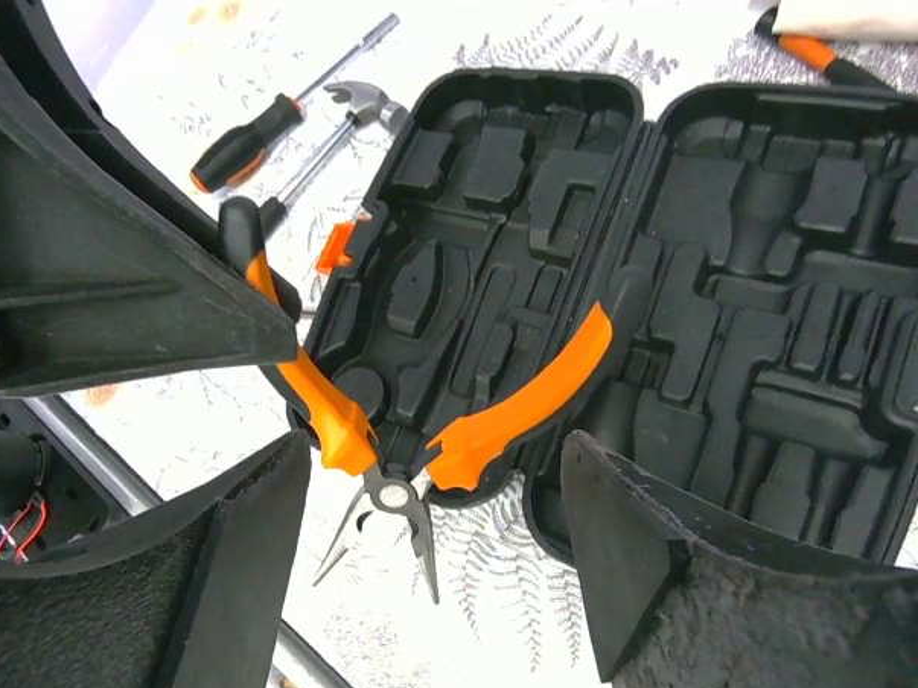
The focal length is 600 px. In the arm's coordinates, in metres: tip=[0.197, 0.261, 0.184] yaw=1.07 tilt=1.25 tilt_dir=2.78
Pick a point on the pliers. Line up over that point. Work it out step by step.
Pliers: pixel (530, 402)
Where the gripper would land: (491, 477)
Gap right in the image ≈ 0.016 m
Gap up in the image ≈ 0.020 m
Image right, in the arm's axes = (cos(yaw), sin(yaw)) = (cos(1.07), sin(1.07)) = (0.480, 0.877)
Image up, in the arm's axes = (-sin(yaw), cos(yaw)) = (-0.877, 0.480)
Move = gap right * image right + gap up * image up = 0.016 * (0.480, 0.877) + 0.020 * (-0.877, 0.480) = (-0.010, 0.024) m
New position = tip + move = (0.197, 0.261) + (-0.010, 0.024) = (0.187, 0.285) m
Length of the move = sqrt((-0.010)^2 + 0.024^2) = 0.026 m
Lined up before the move (within 0.02 m)? 0.026 >= 0.02, so no
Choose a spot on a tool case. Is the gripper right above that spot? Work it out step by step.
Tool case: pixel (705, 274)
Where the gripper would land: (491, 477)
Gap right in the image ≈ 0.079 m
Gap up in the image ≈ 0.113 m
Image right, in the arm's axes = (cos(yaw), sin(yaw)) = (cos(1.07), sin(1.07)) = (0.480, 0.877)
Image up, in the arm's axes = (-sin(yaw), cos(yaw)) = (-0.877, 0.480)
Move = gap right * image right + gap up * image up = 0.079 * (0.480, 0.877) + 0.113 * (-0.877, 0.480) = (-0.061, 0.124) m
New position = tip + move = (0.197, 0.261) + (-0.061, 0.124) = (0.136, 0.385) m
Length of the move = sqrt((-0.061)^2 + 0.124^2) = 0.138 m
Lined up (within 0.02 m)? 0.138 >= 0.02, so no
